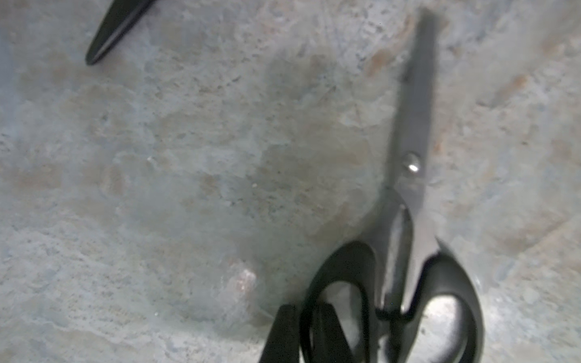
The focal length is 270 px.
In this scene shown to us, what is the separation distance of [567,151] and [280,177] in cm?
8.7

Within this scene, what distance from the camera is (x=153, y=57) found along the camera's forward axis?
86mm

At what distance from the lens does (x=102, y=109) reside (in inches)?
3.64

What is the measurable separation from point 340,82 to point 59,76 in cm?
9.2

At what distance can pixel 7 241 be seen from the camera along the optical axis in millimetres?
110

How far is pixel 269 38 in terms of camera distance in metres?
0.08

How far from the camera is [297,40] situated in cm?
7.9

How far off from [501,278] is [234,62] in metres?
0.11

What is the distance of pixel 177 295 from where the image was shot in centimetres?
10.5

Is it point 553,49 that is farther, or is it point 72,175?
point 72,175

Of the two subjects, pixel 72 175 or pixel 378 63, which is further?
pixel 72 175

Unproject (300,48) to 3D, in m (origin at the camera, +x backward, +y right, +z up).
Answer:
(-0.080, 0.003, 0.037)

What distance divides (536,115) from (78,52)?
0.468 ft

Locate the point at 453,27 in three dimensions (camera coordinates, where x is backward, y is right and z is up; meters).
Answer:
(-0.073, 0.047, 0.041)

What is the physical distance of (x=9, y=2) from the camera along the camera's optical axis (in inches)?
3.48

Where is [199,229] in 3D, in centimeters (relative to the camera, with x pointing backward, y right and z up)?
(-9.7, -3.1, -1.5)

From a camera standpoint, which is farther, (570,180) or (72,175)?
(72,175)

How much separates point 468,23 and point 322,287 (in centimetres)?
8.8

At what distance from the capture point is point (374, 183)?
0.281 feet

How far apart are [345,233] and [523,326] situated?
67 millimetres

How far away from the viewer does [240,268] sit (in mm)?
99
